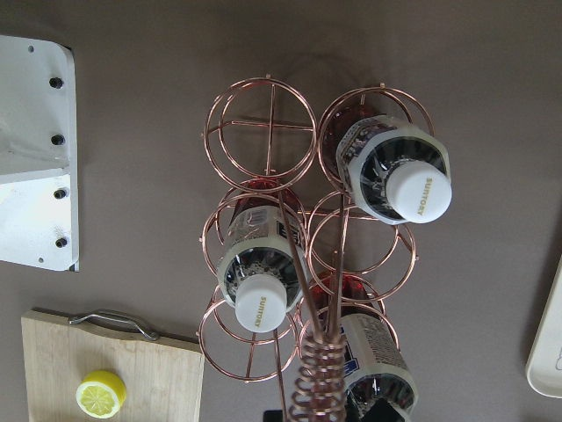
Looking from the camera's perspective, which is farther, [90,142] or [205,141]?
[90,142]

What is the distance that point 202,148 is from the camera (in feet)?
1.44

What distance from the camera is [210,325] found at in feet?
1.66

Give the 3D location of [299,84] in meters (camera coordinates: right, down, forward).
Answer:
(0.018, -0.128, 0.408)

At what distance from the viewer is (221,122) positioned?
1.399ft

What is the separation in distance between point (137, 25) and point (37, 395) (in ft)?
1.64

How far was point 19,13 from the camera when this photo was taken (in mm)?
421

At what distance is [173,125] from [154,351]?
0.28 metres

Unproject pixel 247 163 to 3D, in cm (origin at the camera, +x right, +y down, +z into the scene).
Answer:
(-3.7, -5.3, 43.9)

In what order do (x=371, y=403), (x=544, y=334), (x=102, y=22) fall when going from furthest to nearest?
(x=544, y=334)
(x=102, y=22)
(x=371, y=403)

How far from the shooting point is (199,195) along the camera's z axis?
45.7cm

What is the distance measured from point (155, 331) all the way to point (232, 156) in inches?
9.77

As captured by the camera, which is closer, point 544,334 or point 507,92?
point 507,92

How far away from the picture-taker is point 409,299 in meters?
0.46

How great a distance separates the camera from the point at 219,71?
0.41 meters

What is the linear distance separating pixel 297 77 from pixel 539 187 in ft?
0.88

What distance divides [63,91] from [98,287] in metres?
0.23

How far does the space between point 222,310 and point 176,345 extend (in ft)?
0.26

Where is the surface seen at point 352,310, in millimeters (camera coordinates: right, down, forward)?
(70, 96, 402)

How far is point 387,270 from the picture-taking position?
1.496 ft

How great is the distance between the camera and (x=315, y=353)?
0.613ft

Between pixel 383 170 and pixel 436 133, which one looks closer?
pixel 383 170

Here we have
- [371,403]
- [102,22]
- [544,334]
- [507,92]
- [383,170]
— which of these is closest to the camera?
[383,170]
